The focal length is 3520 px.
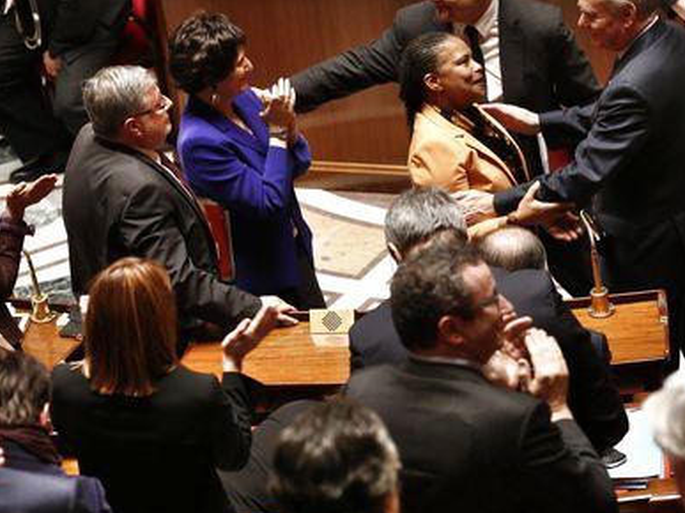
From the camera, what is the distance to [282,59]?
15.9 m

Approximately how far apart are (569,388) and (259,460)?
4.00ft

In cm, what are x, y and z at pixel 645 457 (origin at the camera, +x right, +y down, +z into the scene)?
(78, 52, 908)

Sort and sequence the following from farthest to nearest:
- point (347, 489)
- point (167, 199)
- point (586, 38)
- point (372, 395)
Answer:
point (586, 38), point (167, 199), point (372, 395), point (347, 489)

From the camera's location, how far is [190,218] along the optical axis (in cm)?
1046

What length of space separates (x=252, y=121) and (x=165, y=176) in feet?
2.95

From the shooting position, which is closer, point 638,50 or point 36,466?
point 36,466

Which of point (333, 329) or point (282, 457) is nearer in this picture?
point (282, 457)

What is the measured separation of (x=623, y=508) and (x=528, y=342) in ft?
2.74

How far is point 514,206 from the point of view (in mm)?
10726

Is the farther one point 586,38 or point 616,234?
point 586,38

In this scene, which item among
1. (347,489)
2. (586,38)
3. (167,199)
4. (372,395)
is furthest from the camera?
(586,38)

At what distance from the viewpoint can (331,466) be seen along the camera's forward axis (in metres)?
5.89

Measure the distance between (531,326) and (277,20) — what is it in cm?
814

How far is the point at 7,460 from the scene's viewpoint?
720 centimetres

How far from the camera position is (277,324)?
10.5 m

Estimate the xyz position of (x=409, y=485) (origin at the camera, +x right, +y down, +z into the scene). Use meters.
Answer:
(0.13, 0.44, 6.79)

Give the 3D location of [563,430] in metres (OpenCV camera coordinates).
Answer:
(0.47, 0.37, 7.39)

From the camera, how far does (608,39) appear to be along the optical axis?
1052 cm

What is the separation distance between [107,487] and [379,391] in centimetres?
117

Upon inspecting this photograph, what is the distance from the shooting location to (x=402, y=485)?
6800mm

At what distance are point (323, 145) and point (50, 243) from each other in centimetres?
137

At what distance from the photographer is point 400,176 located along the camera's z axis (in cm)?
1581
